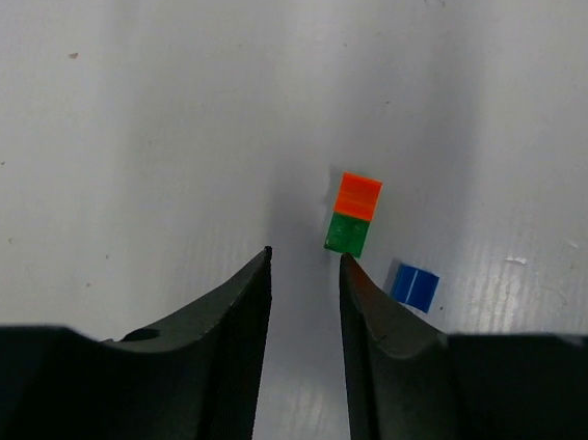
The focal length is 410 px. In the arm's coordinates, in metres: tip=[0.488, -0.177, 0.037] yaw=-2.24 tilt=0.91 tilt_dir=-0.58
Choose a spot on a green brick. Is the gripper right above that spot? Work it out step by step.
Green brick: pixel (347, 235)
Going straight down, the gripper lands at: (314, 255)
Gap right in the picture ≈ 0.015 m
Gap up in the picture ≈ 0.010 m
Picture right, in the arm's axes = (cos(yaw), sin(yaw)) = (cos(-2.24), sin(-2.24)) = (-0.620, -0.784)
Picture up, in the arm's axes = (-sin(yaw), cos(yaw)) = (0.784, -0.620)
Move = gap right * picture right + gap up * picture up = 0.015 * (-0.620, -0.784) + 0.010 * (0.784, -0.620) = (-0.001, -0.018) m
Target = tip + move = (0.488, -0.177) + (-0.001, -0.018) = (0.487, -0.195) m
Length of the move = sqrt((-0.001)^2 + (-0.018)^2) = 0.018 m
Lined up (within 0.02 m)? 0.018 < 0.02, so yes
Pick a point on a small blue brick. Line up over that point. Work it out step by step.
Small blue brick: pixel (415, 286)
Going straight down, the gripper lands at: (314, 255)
Gap right in the picture ≈ 0.042 m
Gap up in the picture ≈ -0.011 m
Picture right, in the arm's axes = (cos(yaw), sin(yaw)) = (cos(-2.24), sin(-2.24)) = (-0.620, -0.784)
Picture up, in the arm's axes = (-sin(yaw), cos(yaw)) = (0.784, -0.620)
Move = gap right * picture right + gap up * picture up = 0.042 * (-0.620, -0.784) + (-0.011) * (0.784, -0.620) = (-0.035, -0.026) m
Target = tip + move = (0.488, -0.177) + (-0.035, -0.026) = (0.453, -0.203) m
Length of the move = sqrt((-0.035)^2 + (-0.026)^2) = 0.044 m
Lined up before the move (within 0.02 m)? 0.044 >= 0.02, so no
